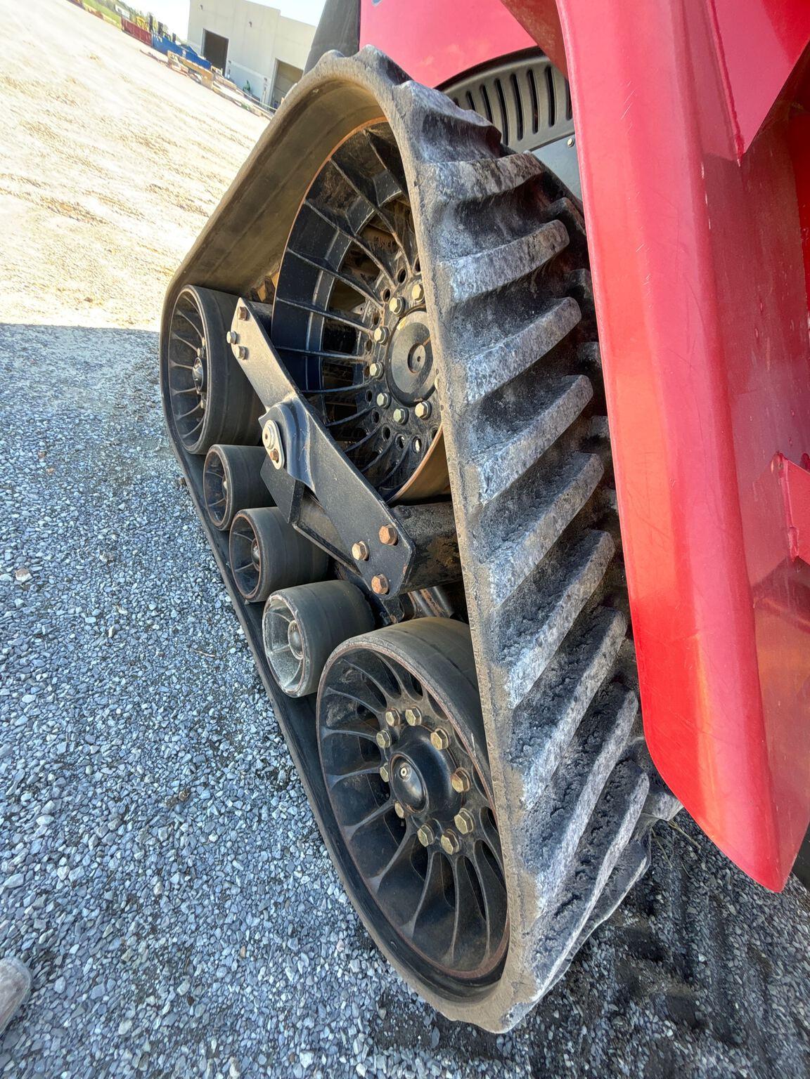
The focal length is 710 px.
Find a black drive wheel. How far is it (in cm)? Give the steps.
Location: (363, 317)
Opposite edges: (340, 146), (392, 499)
Apparent span = sqrt((392 - 340)^2 + (499 - 146)^2) = 357 px
Real span: about 73.0 cm
Depth = focal length * real span / apparent span = 710 * 73.0 / 357 = 145.2 cm
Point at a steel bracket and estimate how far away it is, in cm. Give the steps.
Location: (336, 478)
Opposite edges: (228, 336), (420, 586)
Apparent span = sqrt((420 - 228)^2 + (586 - 336)^2) = 315 px
Real span: about 60.9 cm
Depth = focal length * real span / apparent span = 710 * 60.9 / 315 = 137.3 cm
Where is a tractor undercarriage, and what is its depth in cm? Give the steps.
Location: (425, 525)
Opposite edges: (328, 56), (516, 1016)
Apparent span = sqrt((516 - 328)^2 + (1016 - 56)^2) = 978 px
Real span: about 168.4 cm
Depth = focal length * real span / apparent span = 710 * 168.4 / 978 = 122.3 cm
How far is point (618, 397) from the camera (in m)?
0.802
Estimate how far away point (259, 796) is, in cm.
150.7
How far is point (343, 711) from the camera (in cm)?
141.3
